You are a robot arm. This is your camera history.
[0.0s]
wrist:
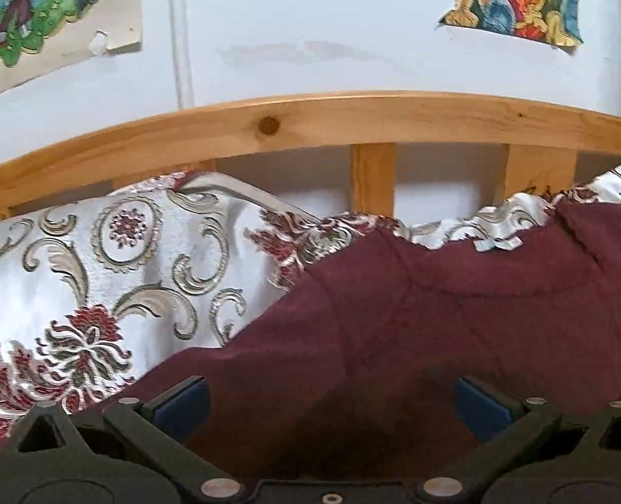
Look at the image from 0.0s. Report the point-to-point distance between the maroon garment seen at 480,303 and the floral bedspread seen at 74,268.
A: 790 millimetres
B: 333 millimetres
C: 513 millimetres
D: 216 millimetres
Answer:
B: 333 millimetres
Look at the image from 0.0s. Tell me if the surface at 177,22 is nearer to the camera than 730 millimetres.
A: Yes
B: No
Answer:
A: Yes
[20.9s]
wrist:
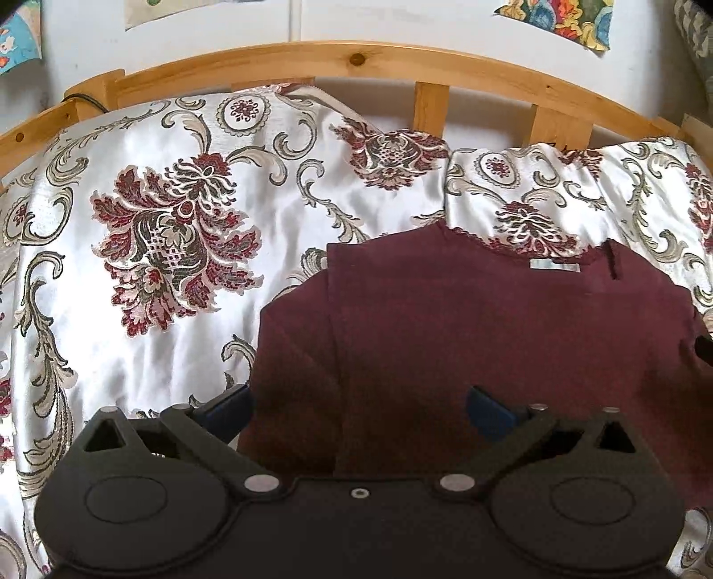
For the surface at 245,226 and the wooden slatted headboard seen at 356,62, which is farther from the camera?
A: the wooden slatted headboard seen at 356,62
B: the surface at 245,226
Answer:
A: the wooden slatted headboard seen at 356,62
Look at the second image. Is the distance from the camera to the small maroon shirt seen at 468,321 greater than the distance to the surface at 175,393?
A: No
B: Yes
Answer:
B: Yes
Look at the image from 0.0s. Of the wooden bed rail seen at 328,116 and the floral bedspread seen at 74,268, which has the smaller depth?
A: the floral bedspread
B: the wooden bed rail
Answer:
A: the floral bedspread
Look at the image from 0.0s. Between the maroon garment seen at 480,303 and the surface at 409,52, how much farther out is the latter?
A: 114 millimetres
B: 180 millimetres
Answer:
A: 114 millimetres
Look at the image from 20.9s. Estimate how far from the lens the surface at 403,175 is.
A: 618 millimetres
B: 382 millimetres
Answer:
B: 382 millimetres
